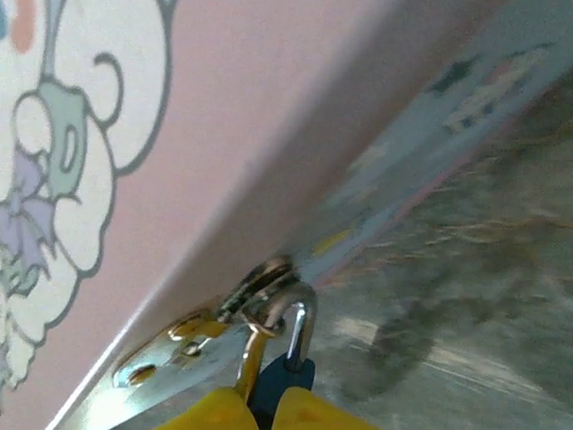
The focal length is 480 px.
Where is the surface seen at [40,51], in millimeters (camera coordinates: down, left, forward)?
(-19, 29, 56)

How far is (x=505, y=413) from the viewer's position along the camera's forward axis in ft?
0.339

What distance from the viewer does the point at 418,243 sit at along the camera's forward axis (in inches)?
4.35

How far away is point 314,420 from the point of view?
0.254 feet

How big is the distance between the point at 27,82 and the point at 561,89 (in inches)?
3.45

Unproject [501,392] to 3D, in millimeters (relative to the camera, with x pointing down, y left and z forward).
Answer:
(39, -47, 103)

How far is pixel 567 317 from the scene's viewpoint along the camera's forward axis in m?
0.093

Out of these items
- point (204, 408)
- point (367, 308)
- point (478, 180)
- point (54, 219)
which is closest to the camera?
point (54, 219)

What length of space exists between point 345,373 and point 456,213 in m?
0.054

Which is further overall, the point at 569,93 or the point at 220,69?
the point at 569,93

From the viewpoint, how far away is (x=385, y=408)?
0.122 meters

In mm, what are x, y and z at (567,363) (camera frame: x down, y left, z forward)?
(29, -55, 94)

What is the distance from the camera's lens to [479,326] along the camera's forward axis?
0.104 metres

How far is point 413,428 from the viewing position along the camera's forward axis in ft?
0.387

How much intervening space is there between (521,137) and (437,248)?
2.9 cm

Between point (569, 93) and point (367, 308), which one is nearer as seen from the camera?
point (569, 93)

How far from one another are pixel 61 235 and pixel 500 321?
0.087m

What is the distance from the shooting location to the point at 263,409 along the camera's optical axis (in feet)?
0.270

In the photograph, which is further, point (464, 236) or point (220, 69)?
point (464, 236)

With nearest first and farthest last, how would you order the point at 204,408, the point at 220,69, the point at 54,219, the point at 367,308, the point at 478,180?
the point at 220,69 < the point at 54,219 < the point at 204,408 < the point at 478,180 < the point at 367,308

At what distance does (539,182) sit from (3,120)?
93 mm

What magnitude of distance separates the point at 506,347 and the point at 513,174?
0.037m

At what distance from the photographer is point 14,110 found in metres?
0.063
